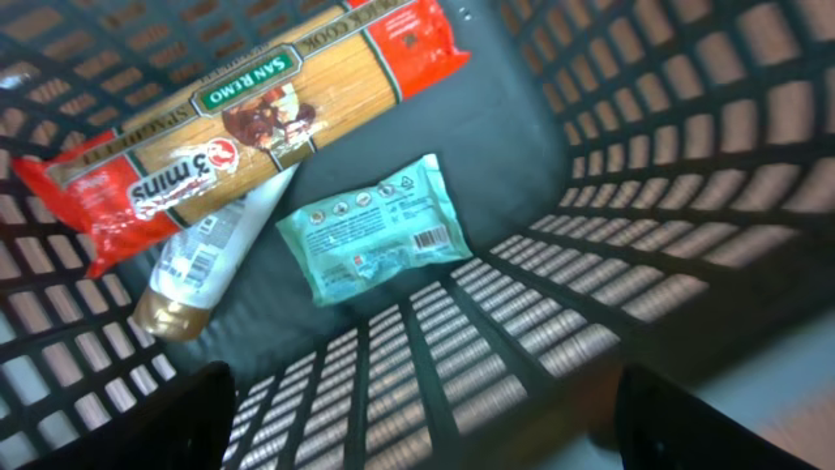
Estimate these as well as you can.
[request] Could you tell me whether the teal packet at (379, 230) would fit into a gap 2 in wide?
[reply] No
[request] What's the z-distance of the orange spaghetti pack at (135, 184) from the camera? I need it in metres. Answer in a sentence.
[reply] In this image, the depth of the orange spaghetti pack at (135, 184) is roughly 0.270 m.
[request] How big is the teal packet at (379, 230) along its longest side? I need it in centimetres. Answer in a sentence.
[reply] The maximum extent of the teal packet at (379, 230) is roughly 13.1 cm.
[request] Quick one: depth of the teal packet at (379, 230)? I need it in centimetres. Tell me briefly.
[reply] The teal packet at (379, 230) sits 32.9 cm from the camera.
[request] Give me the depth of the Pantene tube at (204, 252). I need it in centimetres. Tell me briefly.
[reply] The Pantene tube at (204, 252) sits 30.0 cm from the camera.
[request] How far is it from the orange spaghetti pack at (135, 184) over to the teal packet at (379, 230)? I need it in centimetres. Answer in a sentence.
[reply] As the crow flies, the orange spaghetti pack at (135, 184) to the teal packet at (379, 230) is 16.5 cm.
